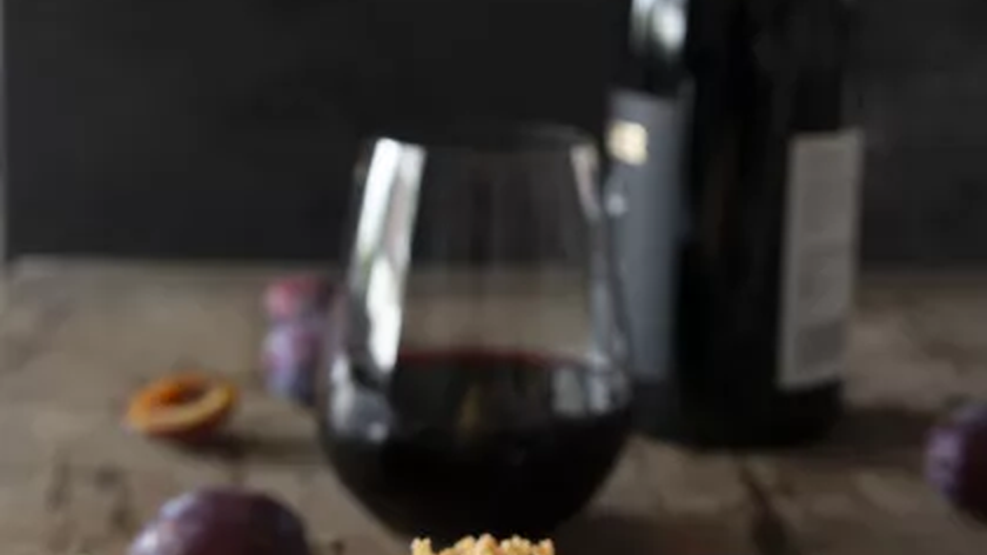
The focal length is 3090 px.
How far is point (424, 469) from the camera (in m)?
0.829
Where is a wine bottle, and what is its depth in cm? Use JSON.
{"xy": [741, 50], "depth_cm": 97.7}
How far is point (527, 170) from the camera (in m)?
0.819
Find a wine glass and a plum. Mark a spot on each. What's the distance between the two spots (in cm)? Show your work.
Wine glass: pixel (475, 337), depth ~ 83.5 cm
Plum: pixel (224, 549), depth ~ 78.6 cm
Gap in the image plane ~ 8.2 cm
Depth gap = 83.5 - 78.6 = 4.9 cm
Distance = sqrt(gap in the image plane**2 + depth gap**2) = sqrt(8.2**2 + 4.9**2) = 9.6 cm
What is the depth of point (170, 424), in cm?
95.7
